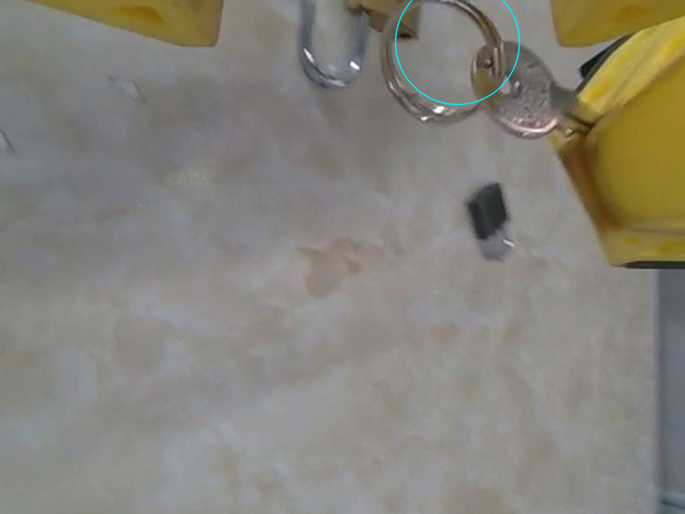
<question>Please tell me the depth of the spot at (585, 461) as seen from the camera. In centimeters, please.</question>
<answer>56.6 centimetres</answer>
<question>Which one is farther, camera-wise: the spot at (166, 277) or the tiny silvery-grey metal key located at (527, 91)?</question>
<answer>the spot at (166, 277)</answer>
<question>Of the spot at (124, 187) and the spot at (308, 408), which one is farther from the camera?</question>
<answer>the spot at (308, 408)</answer>
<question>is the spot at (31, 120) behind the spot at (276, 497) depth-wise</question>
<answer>no</answer>
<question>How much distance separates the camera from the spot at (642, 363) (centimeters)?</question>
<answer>67.2 centimetres</answer>
